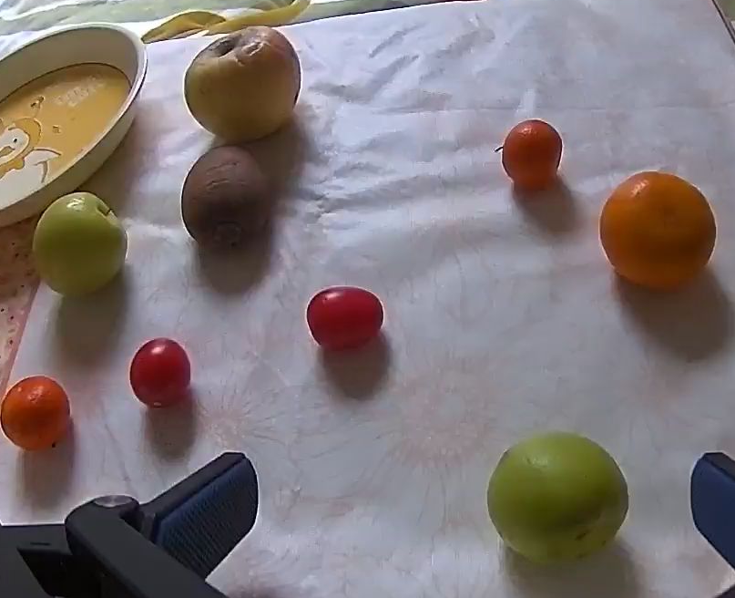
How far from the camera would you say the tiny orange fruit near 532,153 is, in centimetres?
35.6 cm.
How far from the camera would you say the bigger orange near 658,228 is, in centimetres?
30.0 cm.
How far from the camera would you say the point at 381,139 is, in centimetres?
41.3 cm.
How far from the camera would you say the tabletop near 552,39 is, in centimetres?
44.9 cm.
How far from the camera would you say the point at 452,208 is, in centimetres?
37.5 cm.
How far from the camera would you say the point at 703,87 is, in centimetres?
39.9 cm.
